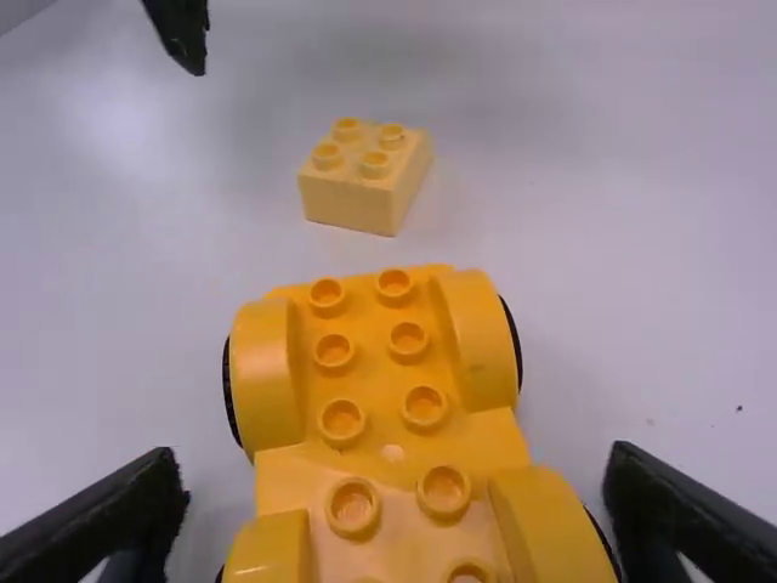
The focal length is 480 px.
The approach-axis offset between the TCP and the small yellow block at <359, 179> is 0.08 meters.
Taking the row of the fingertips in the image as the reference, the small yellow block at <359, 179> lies above it.
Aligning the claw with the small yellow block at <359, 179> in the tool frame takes 0.01 meters left and 0.04 meters up.
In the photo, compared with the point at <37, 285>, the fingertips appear lower.
